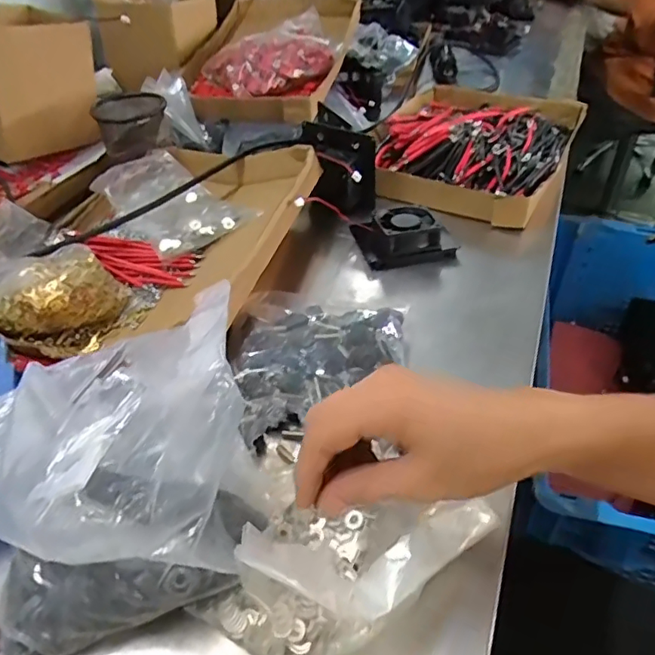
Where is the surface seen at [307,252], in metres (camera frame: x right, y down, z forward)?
(-0.022, -0.084, 0.615)

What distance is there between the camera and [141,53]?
2.805ft

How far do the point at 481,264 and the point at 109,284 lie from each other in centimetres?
36.0

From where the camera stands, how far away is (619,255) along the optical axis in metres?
0.940

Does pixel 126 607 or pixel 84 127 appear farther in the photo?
pixel 84 127

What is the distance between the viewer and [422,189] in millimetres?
625

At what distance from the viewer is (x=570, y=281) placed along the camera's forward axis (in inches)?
39.74

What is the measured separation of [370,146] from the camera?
605 mm

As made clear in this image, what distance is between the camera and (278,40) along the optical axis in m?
0.802

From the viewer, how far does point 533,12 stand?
1599 mm

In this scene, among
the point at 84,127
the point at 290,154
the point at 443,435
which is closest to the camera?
the point at 443,435

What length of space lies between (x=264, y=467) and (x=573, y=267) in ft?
2.621

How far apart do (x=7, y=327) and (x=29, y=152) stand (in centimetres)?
38.5

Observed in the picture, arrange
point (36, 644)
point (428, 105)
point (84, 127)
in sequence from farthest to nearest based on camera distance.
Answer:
point (428, 105) → point (84, 127) → point (36, 644)

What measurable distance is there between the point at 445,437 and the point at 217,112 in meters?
0.639

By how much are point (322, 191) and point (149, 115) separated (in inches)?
9.16

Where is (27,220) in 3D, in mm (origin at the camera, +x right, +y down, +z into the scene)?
(-276, -98, 505)

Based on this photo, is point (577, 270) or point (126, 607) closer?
point (126, 607)

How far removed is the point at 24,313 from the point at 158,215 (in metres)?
0.173

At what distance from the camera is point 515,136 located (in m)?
0.688

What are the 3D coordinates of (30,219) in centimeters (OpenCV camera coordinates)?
(-27.4, -9.9, 50.7)

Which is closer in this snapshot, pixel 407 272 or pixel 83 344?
pixel 83 344

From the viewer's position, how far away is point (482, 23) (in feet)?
4.100
